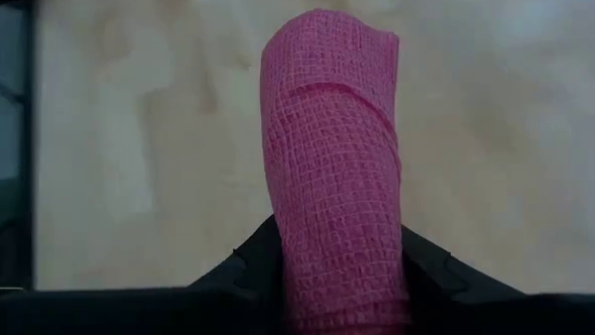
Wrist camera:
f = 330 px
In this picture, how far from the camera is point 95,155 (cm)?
33.5 centimeters

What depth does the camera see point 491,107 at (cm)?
29.9 centimeters

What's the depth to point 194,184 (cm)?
30.9 centimeters

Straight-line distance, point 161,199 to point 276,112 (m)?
0.249 meters

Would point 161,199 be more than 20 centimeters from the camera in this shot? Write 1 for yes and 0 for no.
1

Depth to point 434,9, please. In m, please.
0.350 meters

